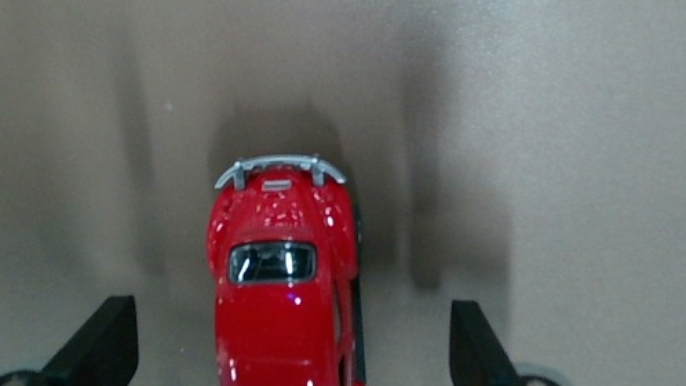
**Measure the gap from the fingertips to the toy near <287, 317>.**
Roughly 1.1 inches.

